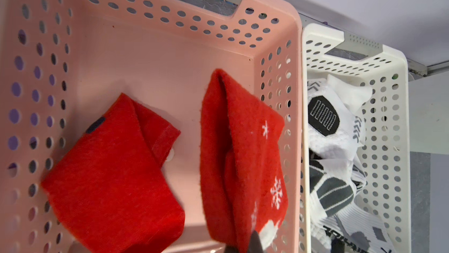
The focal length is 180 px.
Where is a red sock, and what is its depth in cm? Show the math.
Location: (113, 202)
Edges: (78, 140), (181, 233)
Size in pixels = sqrt((181 - 78)^2 + (233 - 140)^2) = 139 px
True size ≈ 13.1 cm
Depth = focal length * true size / size in pixels = 180 * 13.1 / 139 = 17.0 cm
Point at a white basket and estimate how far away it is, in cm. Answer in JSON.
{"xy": [380, 70], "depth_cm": 28.8}
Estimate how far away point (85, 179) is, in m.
0.142
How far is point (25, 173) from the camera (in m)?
0.114
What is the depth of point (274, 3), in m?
0.168
